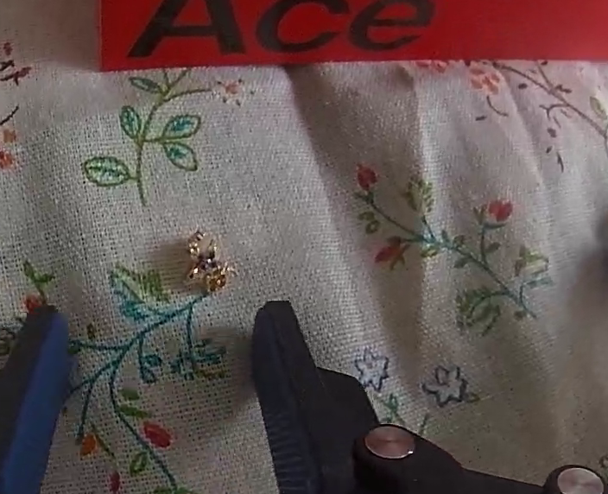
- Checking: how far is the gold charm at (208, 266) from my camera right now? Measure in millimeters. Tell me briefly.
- I'd estimate 130 millimetres.
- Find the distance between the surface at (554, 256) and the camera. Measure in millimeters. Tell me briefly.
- It's about 152 millimetres away.
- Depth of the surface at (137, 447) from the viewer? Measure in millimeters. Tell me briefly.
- Roughly 115 millimetres.
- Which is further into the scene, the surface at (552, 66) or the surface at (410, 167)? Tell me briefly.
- The surface at (552, 66) is farther.
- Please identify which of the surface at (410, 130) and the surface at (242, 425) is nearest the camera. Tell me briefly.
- The surface at (242, 425) is nearer the lens.
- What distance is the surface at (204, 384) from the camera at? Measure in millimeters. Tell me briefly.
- It's 123 millimetres away.
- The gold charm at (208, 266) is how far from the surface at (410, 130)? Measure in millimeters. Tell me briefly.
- It comes to 60 millimetres.
